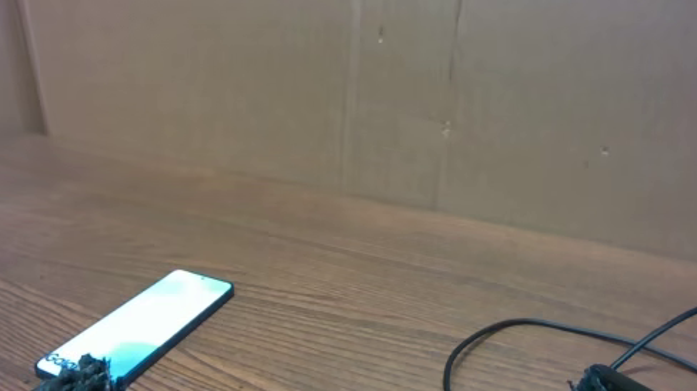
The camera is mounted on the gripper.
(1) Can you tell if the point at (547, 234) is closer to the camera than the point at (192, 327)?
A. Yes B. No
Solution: B. No
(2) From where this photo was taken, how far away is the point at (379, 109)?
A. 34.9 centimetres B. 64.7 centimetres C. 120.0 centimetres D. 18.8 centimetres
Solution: B. 64.7 centimetres
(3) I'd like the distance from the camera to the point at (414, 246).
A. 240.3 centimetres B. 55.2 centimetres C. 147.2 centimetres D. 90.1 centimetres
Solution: B. 55.2 centimetres
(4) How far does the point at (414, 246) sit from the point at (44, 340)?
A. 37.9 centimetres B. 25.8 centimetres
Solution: A. 37.9 centimetres
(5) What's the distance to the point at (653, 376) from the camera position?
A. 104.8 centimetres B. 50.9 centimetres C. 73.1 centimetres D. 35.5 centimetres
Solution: D. 35.5 centimetres
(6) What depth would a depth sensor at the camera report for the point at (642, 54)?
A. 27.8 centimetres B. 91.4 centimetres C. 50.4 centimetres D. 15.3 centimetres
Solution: C. 50.4 centimetres
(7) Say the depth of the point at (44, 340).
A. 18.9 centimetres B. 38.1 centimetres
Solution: B. 38.1 centimetres
